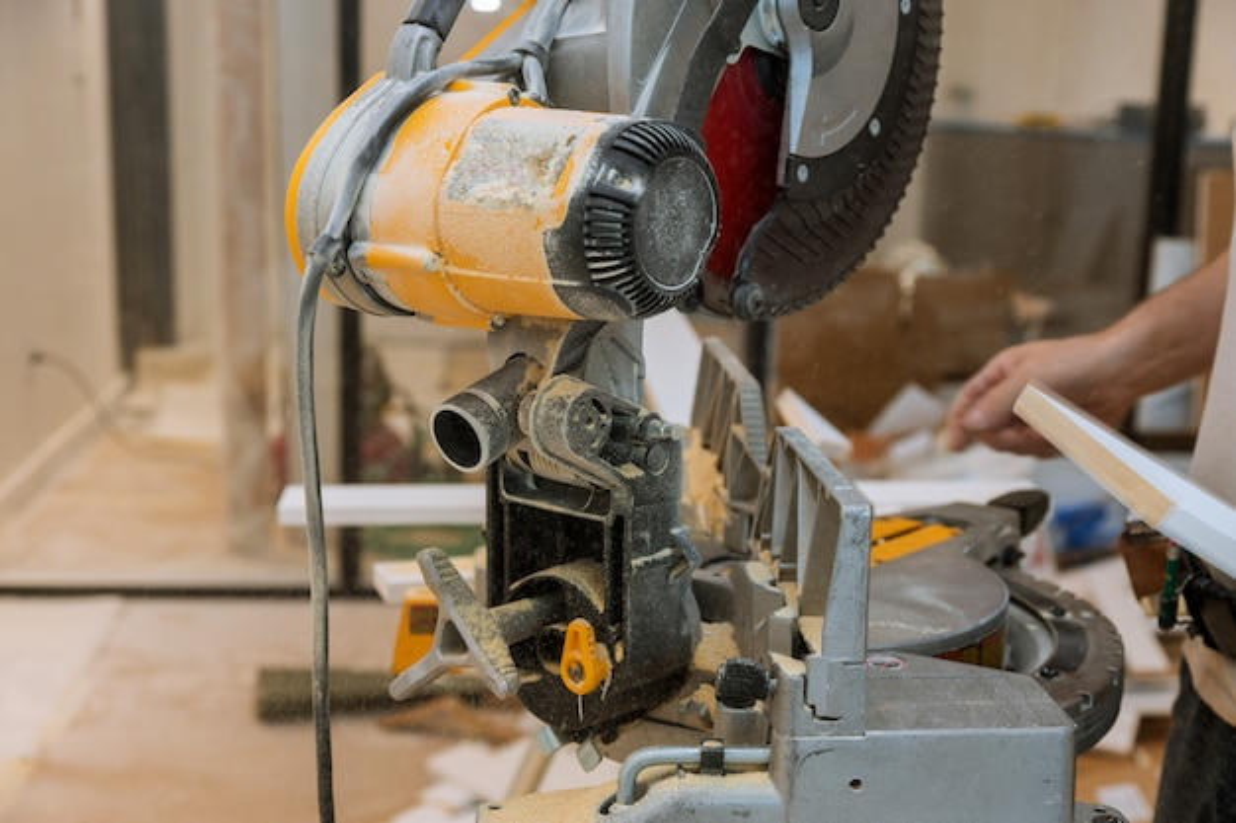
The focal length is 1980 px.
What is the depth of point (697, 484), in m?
1.469
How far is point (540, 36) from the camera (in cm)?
123.9
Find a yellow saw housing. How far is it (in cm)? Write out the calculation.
Location: (510, 212)
Edges: (289, 196), (715, 224)
Apparent size = √((715 - 289)² + (224 - 196)²) = 427 px
True size ≈ 24.7 cm
Distance from the camera = focal length · true size / apparent size = 1980 · 24.7 / 427 = 114.5 cm
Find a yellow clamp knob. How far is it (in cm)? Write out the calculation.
Location: (583, 660)
Edges: (579, 618), (587, 693)
Apparent size = √((587 - 579)² + (693 - 618)²) = 75 px
True size ≈ 4.6 cm
Distance from the camera = focal length · true size / apparent size = 1980 · 4.6 / 75 = 121.4 cm
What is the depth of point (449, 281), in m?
1.169
